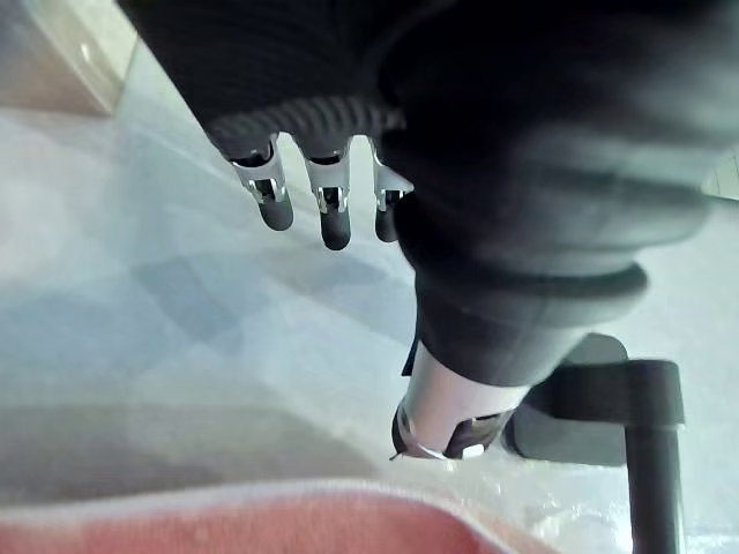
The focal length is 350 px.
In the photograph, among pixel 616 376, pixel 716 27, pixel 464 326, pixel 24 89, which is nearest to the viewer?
pixel 716 27

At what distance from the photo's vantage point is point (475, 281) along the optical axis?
0.06 m

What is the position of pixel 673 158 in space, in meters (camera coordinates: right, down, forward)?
(0.039, -0.017, 0.046)

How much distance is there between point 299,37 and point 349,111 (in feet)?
0.06

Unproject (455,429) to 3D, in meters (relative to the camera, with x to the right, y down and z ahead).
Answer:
(0.021, 0.037, 0.095)

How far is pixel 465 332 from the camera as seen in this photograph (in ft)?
0.23

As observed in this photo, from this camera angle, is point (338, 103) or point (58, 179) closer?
point (338, 103)

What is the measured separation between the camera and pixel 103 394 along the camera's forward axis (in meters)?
0.16

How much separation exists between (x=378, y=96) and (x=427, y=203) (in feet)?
0.08

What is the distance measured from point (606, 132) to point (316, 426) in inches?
6.54

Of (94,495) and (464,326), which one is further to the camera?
(94,495)

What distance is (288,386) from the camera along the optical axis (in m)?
0.18

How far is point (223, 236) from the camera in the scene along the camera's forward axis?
0.634 ft

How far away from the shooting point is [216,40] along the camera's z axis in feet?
0.21

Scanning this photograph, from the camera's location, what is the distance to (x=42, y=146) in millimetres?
186

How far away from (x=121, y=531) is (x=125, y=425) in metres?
0.06

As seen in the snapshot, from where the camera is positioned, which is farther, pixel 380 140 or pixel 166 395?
pixel 166 395

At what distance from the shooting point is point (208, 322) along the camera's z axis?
0.589 feet

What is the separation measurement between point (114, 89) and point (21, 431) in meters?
0.18

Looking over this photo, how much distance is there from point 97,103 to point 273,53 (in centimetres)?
19.1

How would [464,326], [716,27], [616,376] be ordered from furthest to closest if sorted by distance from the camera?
[616,376] > [464,326] > [716,27]

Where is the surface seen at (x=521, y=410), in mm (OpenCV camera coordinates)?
(73, 61, 182)

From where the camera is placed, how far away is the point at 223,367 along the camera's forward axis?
175 millimetres
